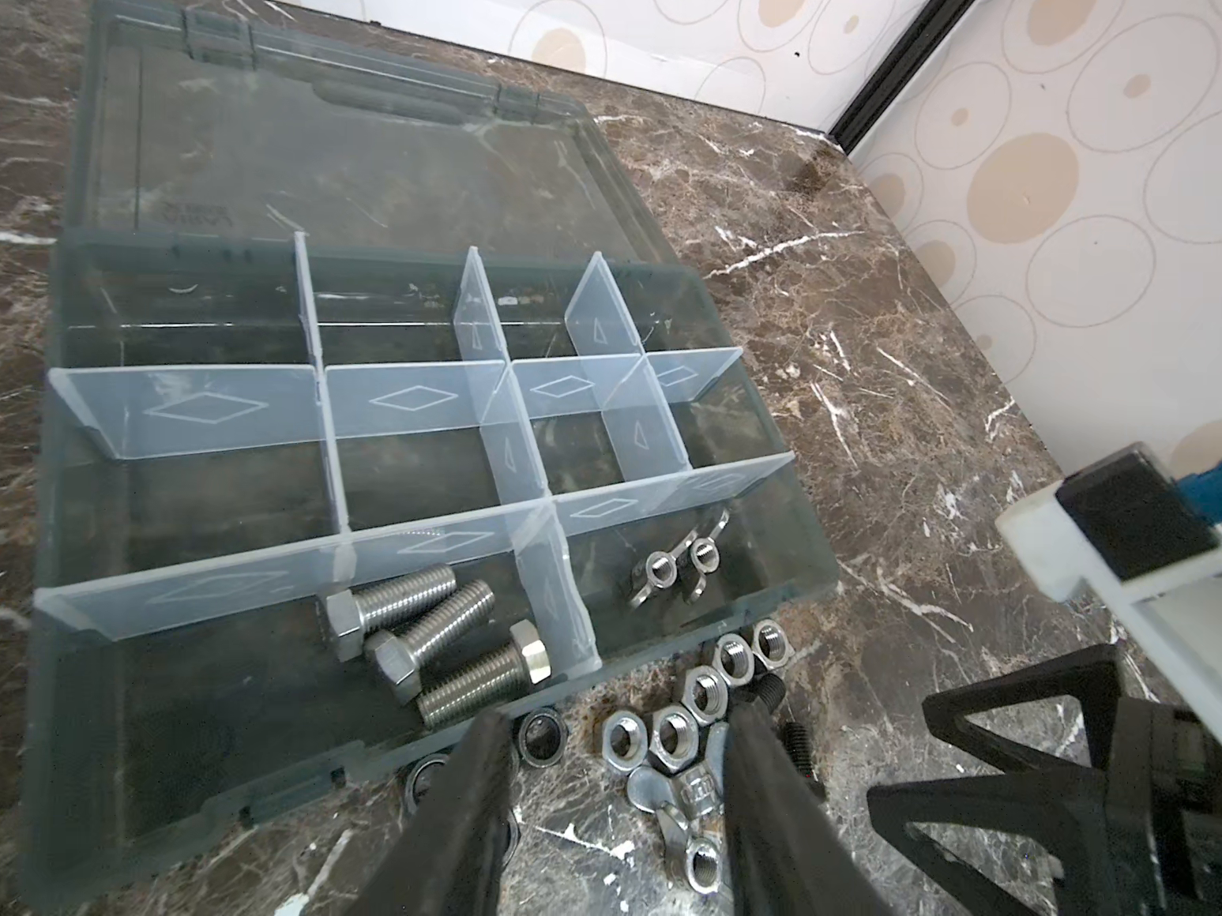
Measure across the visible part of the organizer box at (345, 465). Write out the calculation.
Physical size: about 30.7 cm
Edges: (41, 448), (805, 492)
Apparent size = sqrt((805 - 41)^2 + (492 - 448)^2) = 765 px
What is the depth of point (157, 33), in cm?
30.6
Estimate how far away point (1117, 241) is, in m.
0.530
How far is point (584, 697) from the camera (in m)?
0.239
